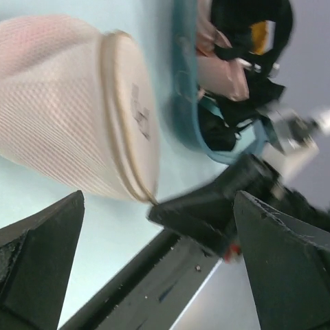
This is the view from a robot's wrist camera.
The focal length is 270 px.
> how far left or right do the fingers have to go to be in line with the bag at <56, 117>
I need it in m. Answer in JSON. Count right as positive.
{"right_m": -0.083}
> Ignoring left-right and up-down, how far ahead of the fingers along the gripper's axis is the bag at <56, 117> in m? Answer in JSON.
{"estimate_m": 0.088}
